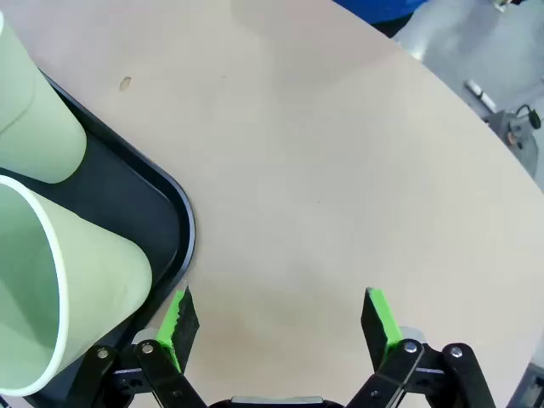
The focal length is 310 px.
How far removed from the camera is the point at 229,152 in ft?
0.84

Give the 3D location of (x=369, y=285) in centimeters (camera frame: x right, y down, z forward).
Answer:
(8.3, 6.3, 25.8)

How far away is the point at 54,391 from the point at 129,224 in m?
0.18

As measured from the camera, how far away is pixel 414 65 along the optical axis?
30.5 cm

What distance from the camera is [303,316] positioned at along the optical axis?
0.25 meters

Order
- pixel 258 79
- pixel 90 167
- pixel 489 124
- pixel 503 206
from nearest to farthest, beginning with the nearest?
pixel 90 167 → pixel 258 79 → pixel 503 206 → pixel 489 124

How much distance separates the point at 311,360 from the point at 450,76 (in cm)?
179.9

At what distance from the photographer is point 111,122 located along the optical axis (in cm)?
24.7

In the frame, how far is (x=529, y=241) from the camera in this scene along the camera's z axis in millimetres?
298

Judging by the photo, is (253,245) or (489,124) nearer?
(253,245)

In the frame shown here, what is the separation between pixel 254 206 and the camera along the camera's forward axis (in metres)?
0.25

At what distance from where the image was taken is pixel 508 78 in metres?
1.55

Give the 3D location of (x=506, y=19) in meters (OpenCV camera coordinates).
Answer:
(1.968, -1.652, 1.692)

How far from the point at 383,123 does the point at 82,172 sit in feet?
0.94

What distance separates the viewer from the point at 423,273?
268mm

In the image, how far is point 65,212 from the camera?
0.366 ft

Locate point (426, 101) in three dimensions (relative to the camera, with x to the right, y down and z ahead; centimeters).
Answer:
(16.8, -12.5, 29.9)

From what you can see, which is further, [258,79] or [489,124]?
[489,124]

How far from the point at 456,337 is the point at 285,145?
25.9 centimetres

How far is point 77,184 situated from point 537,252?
0.53 meters

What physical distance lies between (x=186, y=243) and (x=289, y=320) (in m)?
0.10

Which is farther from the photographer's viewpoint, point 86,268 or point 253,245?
point 253,245

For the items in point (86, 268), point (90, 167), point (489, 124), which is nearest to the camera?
point (86, 268)
